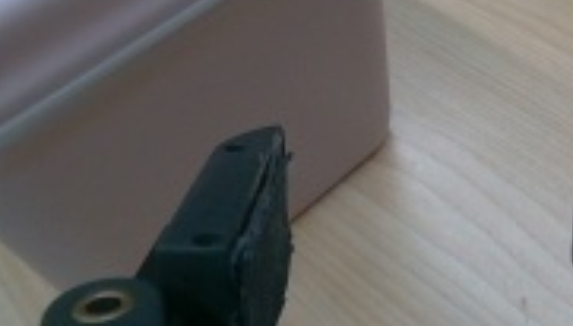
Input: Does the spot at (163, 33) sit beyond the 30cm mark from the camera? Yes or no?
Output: no
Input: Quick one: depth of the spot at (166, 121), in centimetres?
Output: 20.0cm
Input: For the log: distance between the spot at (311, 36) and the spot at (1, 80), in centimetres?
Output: 9.3cm
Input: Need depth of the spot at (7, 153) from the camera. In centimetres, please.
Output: 17.2cm
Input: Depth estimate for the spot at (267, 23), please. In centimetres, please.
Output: 20.0cm
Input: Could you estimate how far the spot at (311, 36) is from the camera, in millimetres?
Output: 217mm
